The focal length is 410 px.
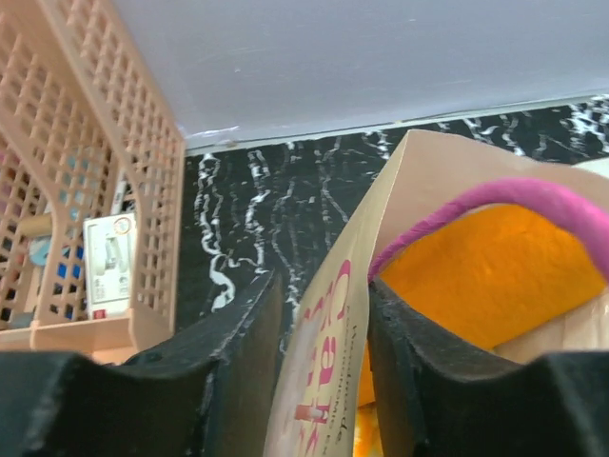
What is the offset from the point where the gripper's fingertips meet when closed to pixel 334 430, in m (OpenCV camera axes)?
(0.002, 0.037, -0.033)

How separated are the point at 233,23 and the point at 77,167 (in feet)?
0.712

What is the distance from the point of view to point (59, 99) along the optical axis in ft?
1.374

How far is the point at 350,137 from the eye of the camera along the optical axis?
1.696ft

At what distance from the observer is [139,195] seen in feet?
1.291

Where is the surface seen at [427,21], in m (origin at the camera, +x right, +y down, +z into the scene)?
(0.129, -0.216, 0.423)

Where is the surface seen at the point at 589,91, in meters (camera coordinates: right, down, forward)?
(0.369, -0.177, 0.509)

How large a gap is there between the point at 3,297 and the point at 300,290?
298mm

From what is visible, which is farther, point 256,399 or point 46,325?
point 46,325

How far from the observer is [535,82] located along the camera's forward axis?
50.1 centimetres

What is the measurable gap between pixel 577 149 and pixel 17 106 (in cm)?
58.2

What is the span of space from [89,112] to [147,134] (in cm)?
9.9

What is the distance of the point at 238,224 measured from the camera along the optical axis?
477 mm

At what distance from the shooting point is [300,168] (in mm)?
504

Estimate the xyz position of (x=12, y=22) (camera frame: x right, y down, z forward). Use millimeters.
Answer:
(-250, -177, 365)

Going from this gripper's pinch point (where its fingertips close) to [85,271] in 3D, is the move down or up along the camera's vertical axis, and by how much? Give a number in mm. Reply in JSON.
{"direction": "down", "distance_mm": 24}

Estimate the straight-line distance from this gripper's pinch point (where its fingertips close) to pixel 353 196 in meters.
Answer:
0.337

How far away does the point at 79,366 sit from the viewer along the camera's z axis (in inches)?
1.52

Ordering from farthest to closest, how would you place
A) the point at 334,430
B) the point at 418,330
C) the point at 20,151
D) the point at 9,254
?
the point at 9,254
the point at 20,151
the point at 334,430
the point at 418,330

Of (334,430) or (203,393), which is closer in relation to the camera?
(203,393)

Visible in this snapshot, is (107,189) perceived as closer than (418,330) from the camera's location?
No

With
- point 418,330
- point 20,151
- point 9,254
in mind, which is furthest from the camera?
point 9,254

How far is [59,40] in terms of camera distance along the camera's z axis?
295 millimetres

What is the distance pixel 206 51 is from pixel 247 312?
405 mm

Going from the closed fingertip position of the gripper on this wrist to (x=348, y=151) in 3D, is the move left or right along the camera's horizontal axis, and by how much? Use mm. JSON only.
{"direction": "right", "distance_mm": 49}

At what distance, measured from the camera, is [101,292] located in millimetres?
405

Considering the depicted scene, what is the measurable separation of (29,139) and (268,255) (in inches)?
9.58
